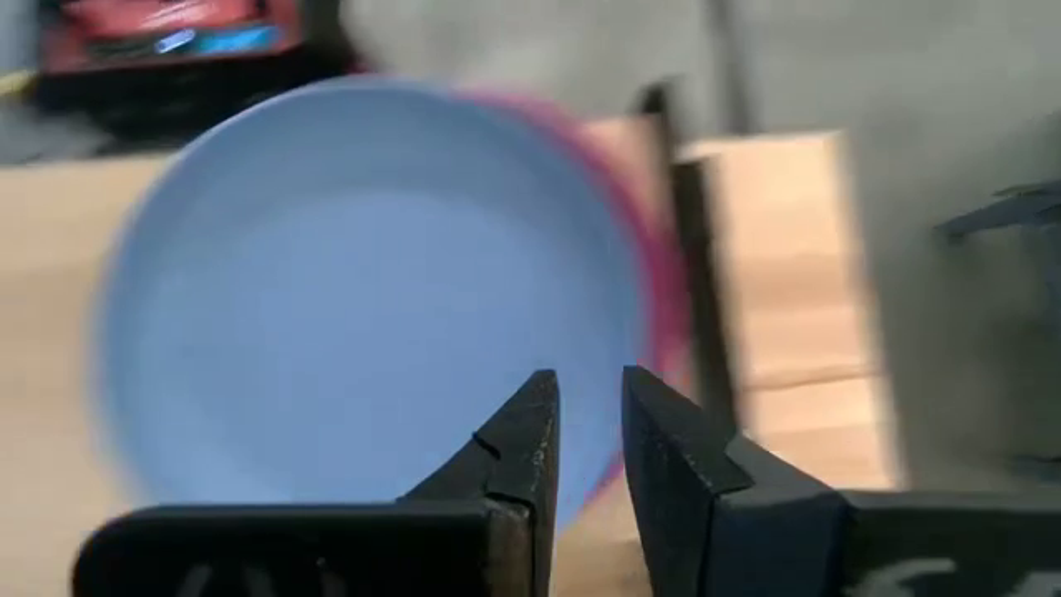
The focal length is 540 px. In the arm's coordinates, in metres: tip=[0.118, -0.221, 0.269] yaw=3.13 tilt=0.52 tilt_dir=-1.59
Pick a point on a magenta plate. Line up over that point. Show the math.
Magenta plate: at (657, 284)
Spot straight below the gripper: (564, 390)
Gap right in the image ~ 0.040 m
Gap up in the image ~ 0.046 m
Image right, in the arm's axes = (cos(yaw), sin(yaw)) = (cos(3.13), sin(3.13)) = (-1.000, 0.012)
Image up, in the arm's axes = (-sin(yaw), cos(yaw)) = (-0.012, -1.000)
Move = gap right * image right + gap up * image up = 0.040 * (-1.000, 0.012) + 0.046 * (-0.012, -1.000) = (-0.041, -0.046) m
Goal = tip + move = (0.118, -0.221) + (-0.041, -0.046) = (0.077, -0.267) m
Length of the move = sqrt((-0.041)**2 + (-0.046)**2) = 0.062 m
Lined up before moving (within 0.02 m)? 0.062 >= 0.02, so no
